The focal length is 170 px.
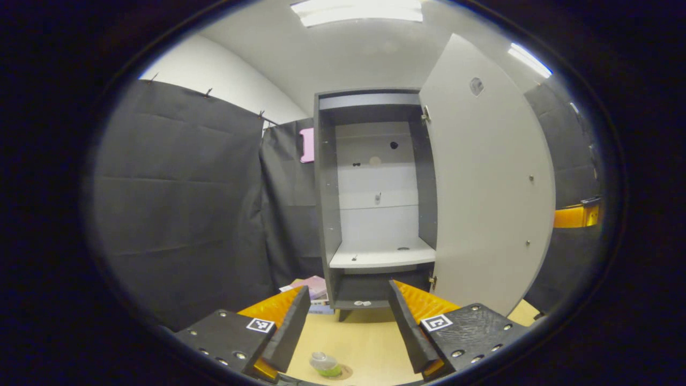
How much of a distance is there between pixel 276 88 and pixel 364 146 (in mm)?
1922

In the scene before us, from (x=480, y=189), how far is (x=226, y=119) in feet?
4.413

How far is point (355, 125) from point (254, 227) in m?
0.931

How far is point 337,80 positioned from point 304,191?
184.0 centimetres

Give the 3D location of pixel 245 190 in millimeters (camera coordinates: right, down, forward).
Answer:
(-657, -35, 1023)

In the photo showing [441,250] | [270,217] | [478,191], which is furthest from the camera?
[270,217]

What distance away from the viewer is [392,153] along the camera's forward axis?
715 mm

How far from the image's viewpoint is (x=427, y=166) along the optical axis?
543mm

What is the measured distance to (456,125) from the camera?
0.283m

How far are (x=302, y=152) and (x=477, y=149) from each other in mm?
1106

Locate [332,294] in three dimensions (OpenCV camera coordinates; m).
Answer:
(-0.035, 0.377, 0.484)

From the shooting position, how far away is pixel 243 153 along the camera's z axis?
102.1 centimetres

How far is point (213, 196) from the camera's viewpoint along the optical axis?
0.785 metres

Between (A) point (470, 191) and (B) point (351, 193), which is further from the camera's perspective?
(B) point (351, 193)

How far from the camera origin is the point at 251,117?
1102 mm

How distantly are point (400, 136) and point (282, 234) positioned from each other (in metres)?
0.975

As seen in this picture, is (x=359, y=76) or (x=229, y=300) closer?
(x=229, y=300)

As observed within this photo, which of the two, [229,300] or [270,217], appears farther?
[270,217]

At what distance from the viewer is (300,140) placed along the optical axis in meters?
1.176

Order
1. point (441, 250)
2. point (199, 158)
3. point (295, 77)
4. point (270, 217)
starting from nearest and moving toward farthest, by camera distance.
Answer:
point (441, 250) → point (199, 158) → point (270, 217) → point (295, 77)

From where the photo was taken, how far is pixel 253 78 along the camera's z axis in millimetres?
1227

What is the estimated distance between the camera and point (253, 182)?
110.0 cm

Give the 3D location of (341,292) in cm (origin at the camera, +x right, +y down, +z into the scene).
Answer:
(-0.6, 43.6, 57.7)
